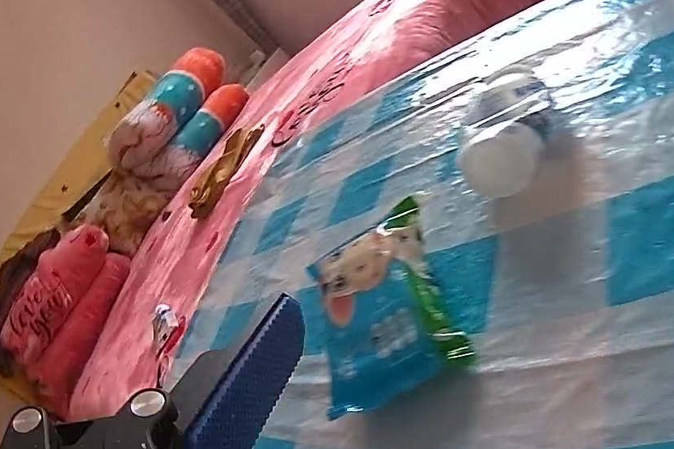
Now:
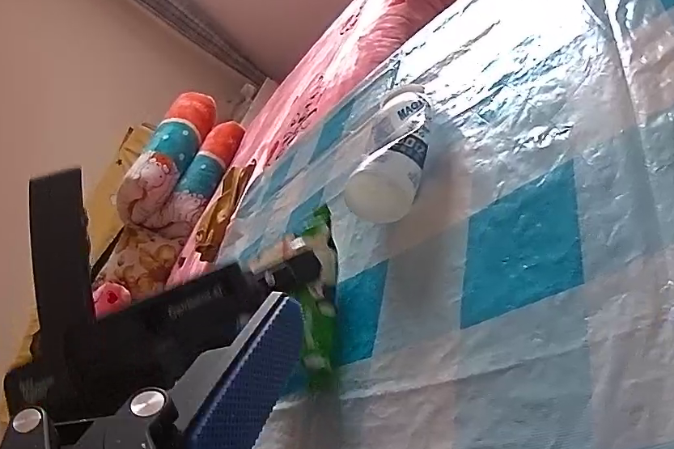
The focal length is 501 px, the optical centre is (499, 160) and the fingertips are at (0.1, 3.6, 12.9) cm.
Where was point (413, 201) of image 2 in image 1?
[531, 179]
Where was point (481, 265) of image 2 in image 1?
[629, 246]
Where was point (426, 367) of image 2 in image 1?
[566, 343]
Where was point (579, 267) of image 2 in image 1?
out of view
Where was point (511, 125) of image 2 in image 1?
[648, 120]
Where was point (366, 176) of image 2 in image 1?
[495, 146]
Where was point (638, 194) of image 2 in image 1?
out of view
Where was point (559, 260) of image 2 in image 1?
out of view
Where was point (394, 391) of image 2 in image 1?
[520, 368]
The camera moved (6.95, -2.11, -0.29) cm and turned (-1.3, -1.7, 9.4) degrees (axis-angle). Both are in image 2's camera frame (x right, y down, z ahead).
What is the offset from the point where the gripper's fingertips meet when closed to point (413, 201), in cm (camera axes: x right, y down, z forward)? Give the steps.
In image 1: (531, 179)
Lens distortion: small
With the camera's turn undone = (531, 179) rotated by (1.3, 1.7, -9.4) degrees = (548, 161)
Disparity in x = 548 - 413 = 135 px
Pixels from centre = 548 - 499 = 49 px
Depth = (focal length * move right - pixels from centre * move ahead) / disparity = (501 * 6.95 - 49 * (-0.29)) / 135 = (3481.95 - (-14.21)) / 135 = 3496.16 / 135 = 25.9 cm
Right of the camera = (x - centre x) * depth / focal length = (413 - 499) * 25.9 / 501 = -4.4 cm
Down from the camera = (y - centre y) * depth / focal length = (201 - 160) * 25.9 / 501 = 2.1 cm
Offset = (right, down, depth) - fingertips = (-4.4, 2.1, 25.9) - (0.1, 3.6, 12.9) = (-4.5, -1.5, 13.0) cm
Would closing now pinch that exact spot? no
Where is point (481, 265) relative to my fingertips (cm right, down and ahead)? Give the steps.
In image 1: (629, 246)
Lens distortion: small
With the camera's turn undone = (629, 246) rotated by (1.3, 1.7, -9.4) degrees = (656, 211)
Disparity in x = 656 - 481 = 175 px
Pixels from centre = 656 - 499 = 157 px
Depth = (focal length * move right - pixels from centre * move ahead) / disparity = (501 * 6.95 - 157 * (-0.29)) / 175 = (3481.95 - (-45.53)) / 175 = 3527.48 / 175 = 20.2 cm
Right of the camera = (x - centre x) * depth / focal length = (481 - 499) * 20.2 / 501 = -0.7 cm
Down from the camera = (y - centre y) * depth / focal length = (265 - 160) * 20.2 / 501 = 4.2 cm
Offset = (right, down, depth) - fingertips = (-0.7, 4.2, 20.2) - (0.1, 3.6, 12.9) = (-0.8, 0.6, 7.3) cm
Would closing now pinch that exact spot? no
